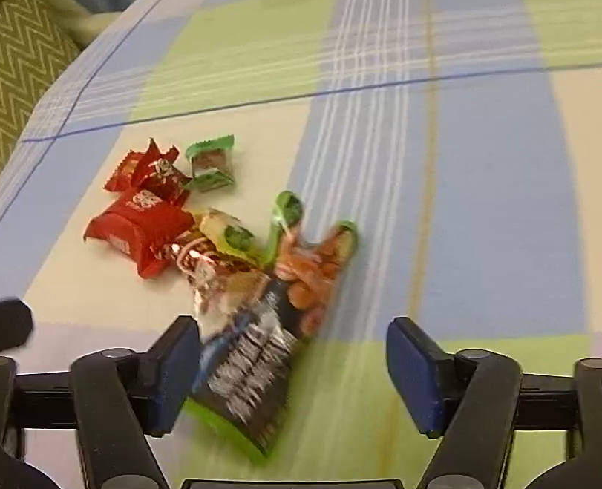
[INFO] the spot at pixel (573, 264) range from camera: 213 mm
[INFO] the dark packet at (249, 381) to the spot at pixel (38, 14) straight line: 1186 mm
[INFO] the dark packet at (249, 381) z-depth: 201 mm
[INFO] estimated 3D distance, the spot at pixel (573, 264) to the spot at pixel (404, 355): 132 mm
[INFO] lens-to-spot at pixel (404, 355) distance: 118 mm
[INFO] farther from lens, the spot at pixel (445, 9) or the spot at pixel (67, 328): The spot at pixel (445, 9)
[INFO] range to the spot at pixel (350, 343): 225 mm
